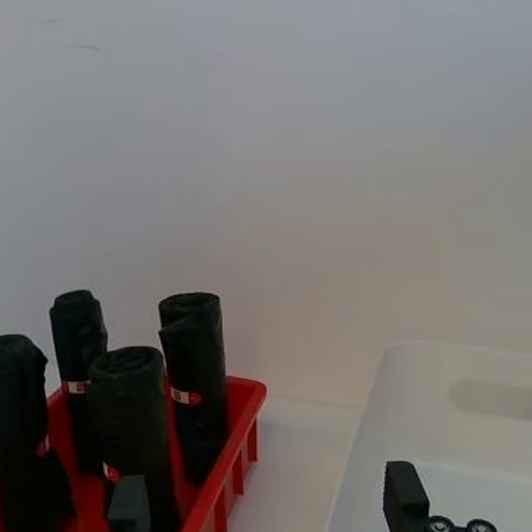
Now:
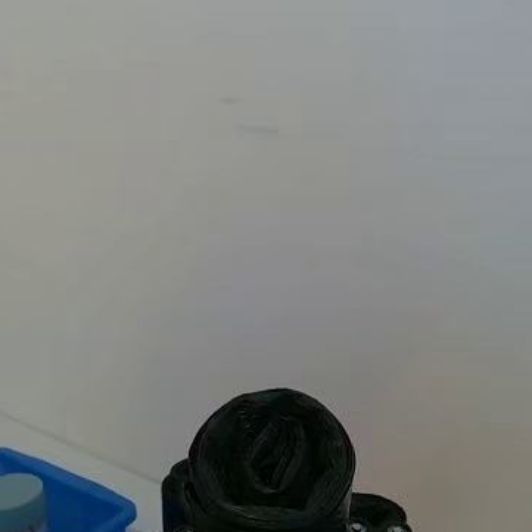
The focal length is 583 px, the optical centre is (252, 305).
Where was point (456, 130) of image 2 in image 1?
[228, 43]
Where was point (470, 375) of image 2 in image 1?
[257, 220]
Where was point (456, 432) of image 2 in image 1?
[252, 264]
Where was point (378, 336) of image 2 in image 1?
[191, 203]
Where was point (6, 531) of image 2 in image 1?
out of view
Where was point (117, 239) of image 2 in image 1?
out of view
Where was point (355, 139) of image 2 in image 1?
[158, 52]
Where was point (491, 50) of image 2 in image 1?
out of view
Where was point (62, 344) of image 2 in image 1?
out of view
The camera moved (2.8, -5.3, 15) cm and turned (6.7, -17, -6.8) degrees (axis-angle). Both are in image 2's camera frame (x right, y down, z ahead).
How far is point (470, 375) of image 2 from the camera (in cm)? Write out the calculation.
In image 1: (257, 220)
Lens distortion: small
Corrected for the turn = (257, 220) rotated by (-6.7, 17, 6.8) degrees = (441, 298)
Parallax in y = 298 - 375 = -77 px
Pixels from centre = 298 - 305 = -7 px
Depth = (focal length * move down - pixels from centre * move ahead) / parallax = (583 * (-5.3) - (-7) * 15) / (-77) = (-3089.9 - (-105)) / (-77) = -2984.9 / (-77) = 38.8 cm
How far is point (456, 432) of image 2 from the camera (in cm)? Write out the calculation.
In image 1: (252, 264)
Lens distortion: small
Corrected for the turn = (252, 264) rotated by (-6.7, 17, 6.8) degrees = (431, 343)
Parallax in y = 343 - 432 = -89 px
Pixels from centre = 343 - 305 = 38 px
Depth = (focal length * move down - pixels from centre * move ahead) / parallax = (583 * (-5.3) - 38 * 15) / (-89) = (-3089.9 - 570) / (-89) = -3659.9 / (-89) = 41.1 cm
